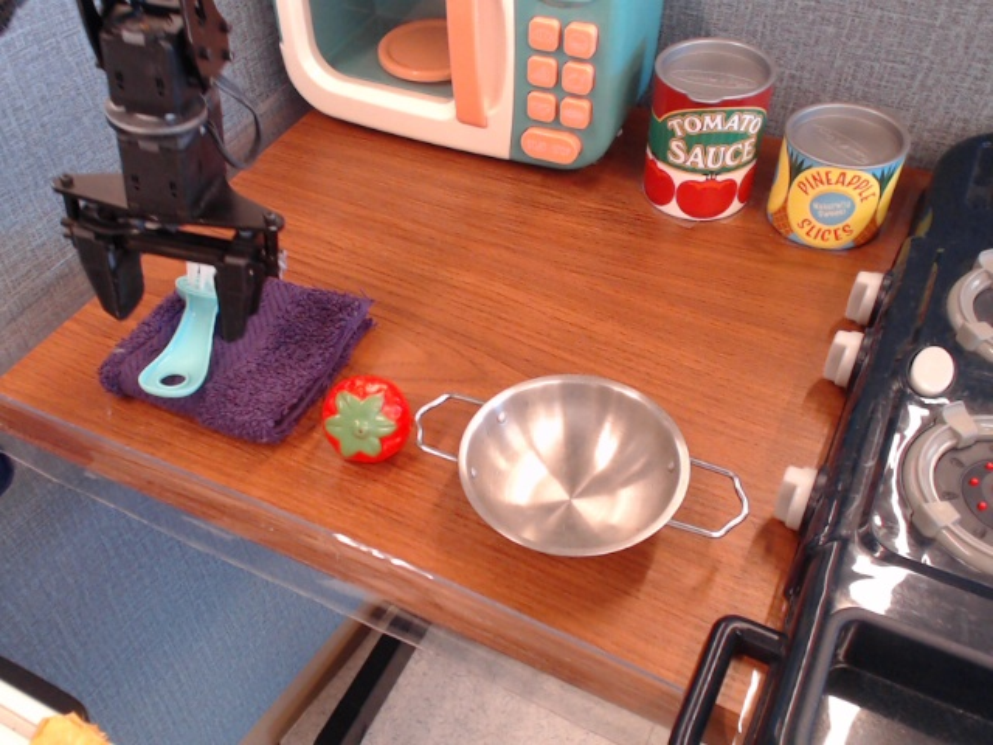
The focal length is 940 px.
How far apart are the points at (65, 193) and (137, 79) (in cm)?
7.5
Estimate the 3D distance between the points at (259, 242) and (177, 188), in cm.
4.4
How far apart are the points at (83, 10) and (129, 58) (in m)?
0.022
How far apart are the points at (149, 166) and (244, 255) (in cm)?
5.3
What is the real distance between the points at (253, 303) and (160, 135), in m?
0.105
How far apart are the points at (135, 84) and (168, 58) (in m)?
0.019
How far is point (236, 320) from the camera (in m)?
0.438
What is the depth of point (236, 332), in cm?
44.4
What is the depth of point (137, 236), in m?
0.425
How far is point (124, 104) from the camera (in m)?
0.375
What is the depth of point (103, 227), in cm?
42.5
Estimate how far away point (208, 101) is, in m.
0.404
